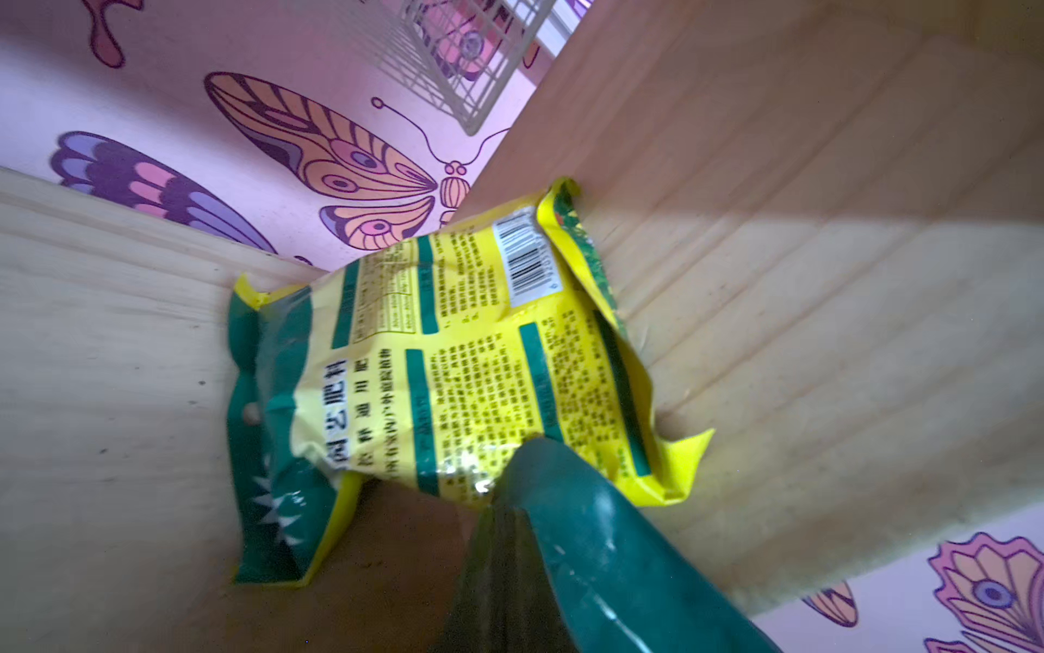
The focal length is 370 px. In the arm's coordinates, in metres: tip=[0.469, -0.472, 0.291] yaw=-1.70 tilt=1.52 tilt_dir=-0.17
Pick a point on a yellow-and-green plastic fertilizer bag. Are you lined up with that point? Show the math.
Yellow-and-green plastic fertilizer bag: at (451, 350)
Where the gripper would land if lowered straight down: (398, 612)
Error right in the image ≈ -0.029 m (as if seen from straight overhead; perspective puts the point's pixel right of the landing spot)
Error up in the image ≈ 0.039 m
Image right, in the arm's axes = (cos(yaw), sin(yaw)) = (cos(-1.70), sin(-1.70)) = (-0.129, -0.992)
Image up, in the arm's axes = (-sin(yaw), cos(yaw)) = (0.992, -0.129)
Move = error right × image right + error up × image up = -0.029 × (-0.129, -0.992) + 0.039 × (0.992, -0.129) = (0.042, 0.024) m
Target = tip + move = (0.469, -0.472) + (0.042, 0.024) = (0.511, -0.448) m
Length of the move = √(0.042² + 0.024²) = 0.048 m
Lined up (within 0.02 m)? 0.048 ≥ 0.02, so no
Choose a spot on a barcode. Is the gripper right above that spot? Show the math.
Barcode: at (527, 254)
Where the gripper would land if lowered straight down: (398, 612)
Error right in the image ≈ -0.023 m (as if seen from straight overhead; perspective puts the point's pixel right of the landing spot)
Error up in the image ≈ 0.061 m
Image right, in the arm's axes = (cos(yaw), sin(yaw)) = (cos(-1.70), sin(-1.70)) = (-0.129, -0.992)
Image up, in the arm's axes = (-sin(yaw), cos(yaw)) = (0.992, -0.129)
Move = error right × image right + error up × image up = -0.023 × (-0.129, -0.992) + 0.061 × (0.992, -0.129) = (0.063, 0.015) m
Target = tip + move = (0.469, -0.472) + (0.063, 0.015) = (0.532, -0.457) m
Length of the move = √(0.063² + 0.015²) = 0.065 m
Lined up (within 0.02 m)? 0.065 ≥ 0.02, so no
